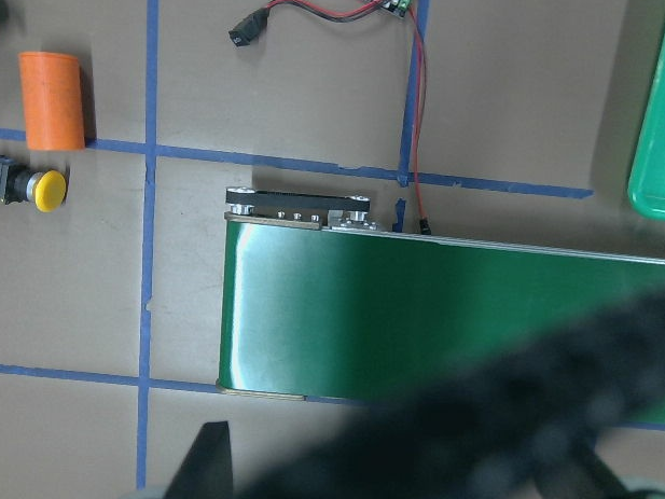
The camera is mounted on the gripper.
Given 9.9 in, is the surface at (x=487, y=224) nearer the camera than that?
no

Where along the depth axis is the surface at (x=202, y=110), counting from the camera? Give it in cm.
~46.5 cm

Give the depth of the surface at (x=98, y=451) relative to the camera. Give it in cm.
~53.7 cm

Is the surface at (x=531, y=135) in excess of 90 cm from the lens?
no

